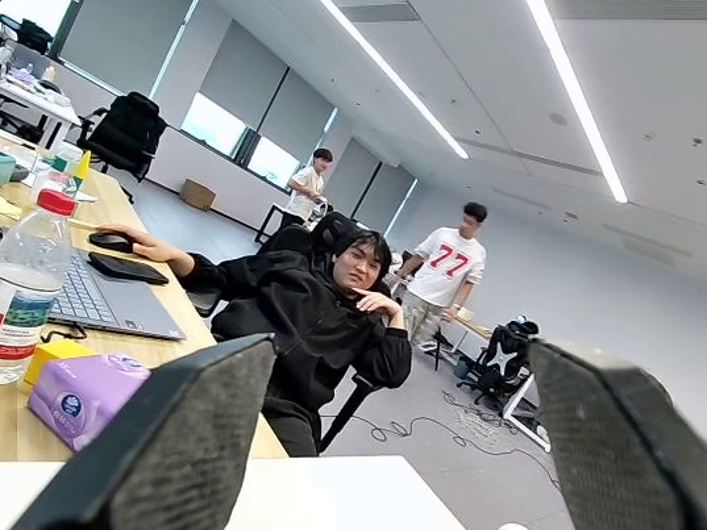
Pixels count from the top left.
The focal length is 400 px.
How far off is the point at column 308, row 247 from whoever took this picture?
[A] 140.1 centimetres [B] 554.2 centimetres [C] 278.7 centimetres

[A]

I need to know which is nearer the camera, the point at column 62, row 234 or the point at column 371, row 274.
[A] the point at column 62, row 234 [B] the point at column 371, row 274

[A]

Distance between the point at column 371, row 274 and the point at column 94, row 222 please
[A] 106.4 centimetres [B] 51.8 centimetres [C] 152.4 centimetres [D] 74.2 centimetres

[D]

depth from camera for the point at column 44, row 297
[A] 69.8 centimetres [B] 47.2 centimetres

[B]

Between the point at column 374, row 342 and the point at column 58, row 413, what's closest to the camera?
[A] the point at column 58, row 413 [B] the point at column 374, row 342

[A]

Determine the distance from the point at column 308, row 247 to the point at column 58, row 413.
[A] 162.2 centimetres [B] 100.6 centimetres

[B]

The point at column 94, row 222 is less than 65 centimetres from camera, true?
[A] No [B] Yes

[A]

